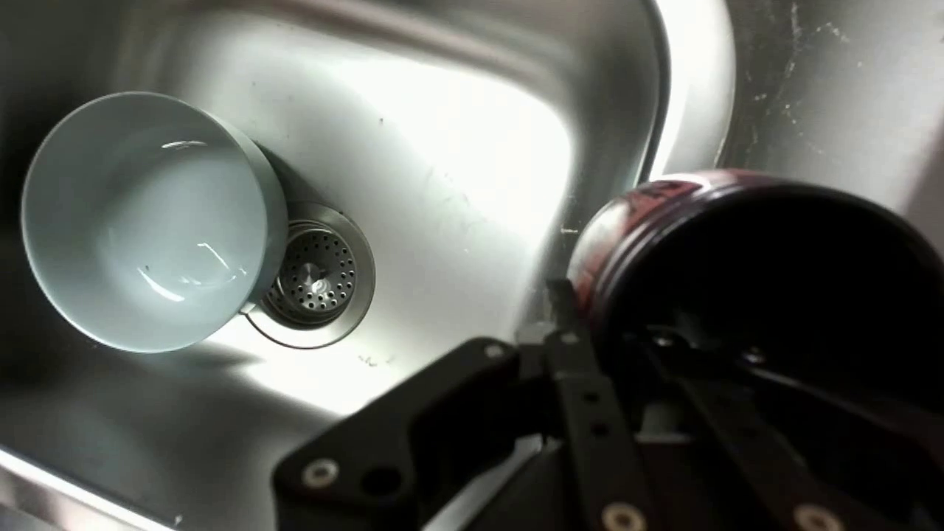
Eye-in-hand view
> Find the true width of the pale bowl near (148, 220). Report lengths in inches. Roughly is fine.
7 inches
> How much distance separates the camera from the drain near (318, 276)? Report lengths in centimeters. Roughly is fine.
43 centimeters
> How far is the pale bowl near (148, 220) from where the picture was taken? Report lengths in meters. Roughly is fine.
0.43 meters
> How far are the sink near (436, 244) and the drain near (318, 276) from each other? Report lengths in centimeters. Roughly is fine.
10 centimeters
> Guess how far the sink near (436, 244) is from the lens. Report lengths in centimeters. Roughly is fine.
41 centimeters
